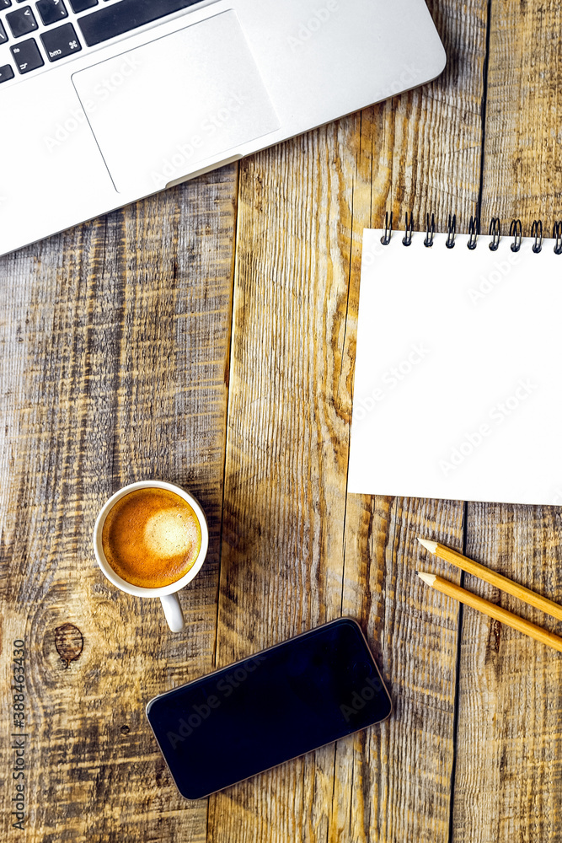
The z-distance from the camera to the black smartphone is 49.9 centimeters.
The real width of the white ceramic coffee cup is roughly 6.3 centimeters.
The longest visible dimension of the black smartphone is 13.8 centimeters.
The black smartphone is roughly 6.5 centimeters across.
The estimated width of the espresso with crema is 5.8 centimeters.
